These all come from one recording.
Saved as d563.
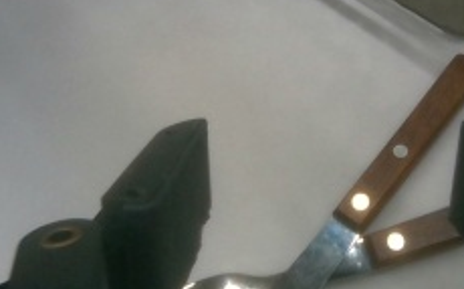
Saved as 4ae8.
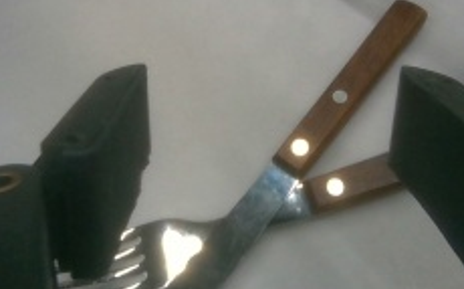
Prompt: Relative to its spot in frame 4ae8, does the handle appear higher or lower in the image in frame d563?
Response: Lower

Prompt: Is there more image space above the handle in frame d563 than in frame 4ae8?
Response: Yes

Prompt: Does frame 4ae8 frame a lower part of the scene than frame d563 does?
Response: Yes

